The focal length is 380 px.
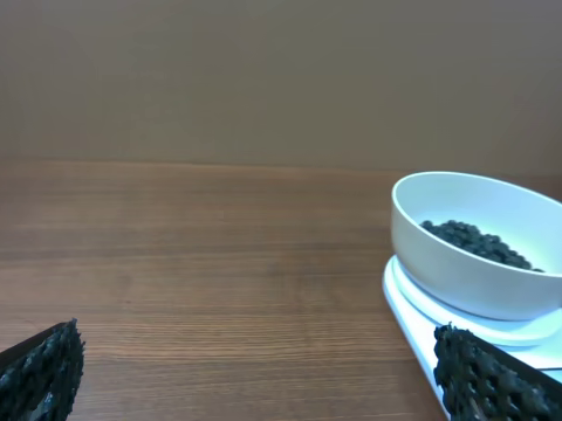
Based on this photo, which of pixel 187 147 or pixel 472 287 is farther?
pixel 187 147

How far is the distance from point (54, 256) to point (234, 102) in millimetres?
330

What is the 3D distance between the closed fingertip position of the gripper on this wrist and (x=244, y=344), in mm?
226

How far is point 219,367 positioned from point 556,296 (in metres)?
0.245

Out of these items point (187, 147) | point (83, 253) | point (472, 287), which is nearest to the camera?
point (472, 287)

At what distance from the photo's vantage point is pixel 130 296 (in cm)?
33.9

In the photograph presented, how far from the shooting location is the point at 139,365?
0.279 meters

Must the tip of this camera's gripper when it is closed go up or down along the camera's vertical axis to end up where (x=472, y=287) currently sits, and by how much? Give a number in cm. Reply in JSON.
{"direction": "down", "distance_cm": 2.1}

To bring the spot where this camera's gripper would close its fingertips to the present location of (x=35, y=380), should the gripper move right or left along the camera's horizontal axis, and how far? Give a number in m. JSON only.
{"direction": "left", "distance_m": 0.045}

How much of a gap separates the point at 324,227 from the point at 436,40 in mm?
332

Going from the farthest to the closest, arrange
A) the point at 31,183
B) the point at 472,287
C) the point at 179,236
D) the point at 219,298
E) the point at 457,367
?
the point at 31,183 > the point at 179,236 > the point at 219,298 > the point at 472,287 > the point at 457,367

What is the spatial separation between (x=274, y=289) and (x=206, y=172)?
10.90 inches

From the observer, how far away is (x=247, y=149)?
2.010 feet

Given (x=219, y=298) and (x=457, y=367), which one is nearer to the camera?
(x=457, y=367)

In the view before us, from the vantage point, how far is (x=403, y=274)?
13.33 inches

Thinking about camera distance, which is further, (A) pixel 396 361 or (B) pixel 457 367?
(A) pixel 396 361

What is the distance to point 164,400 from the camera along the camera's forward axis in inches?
10.14

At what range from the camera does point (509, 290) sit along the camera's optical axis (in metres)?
0.266

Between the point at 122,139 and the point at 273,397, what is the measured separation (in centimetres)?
46.3

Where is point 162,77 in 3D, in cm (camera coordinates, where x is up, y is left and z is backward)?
(19.2, 17.2, -54.3)

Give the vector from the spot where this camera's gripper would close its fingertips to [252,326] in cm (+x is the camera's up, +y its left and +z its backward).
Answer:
(-6.6, 2.0, -22.9)

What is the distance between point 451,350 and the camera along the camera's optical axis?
9.5 cm

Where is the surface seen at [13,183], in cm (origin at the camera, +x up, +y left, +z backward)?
(3.8, 36.6, -50.2)

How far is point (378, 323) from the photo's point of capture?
13.50 inches

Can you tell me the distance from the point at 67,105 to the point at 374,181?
0.479 metres

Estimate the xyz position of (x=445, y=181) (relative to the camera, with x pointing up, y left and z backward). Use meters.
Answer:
(0.029, -0.168, -0.394)

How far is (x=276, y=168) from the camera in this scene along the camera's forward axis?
62.1 cm
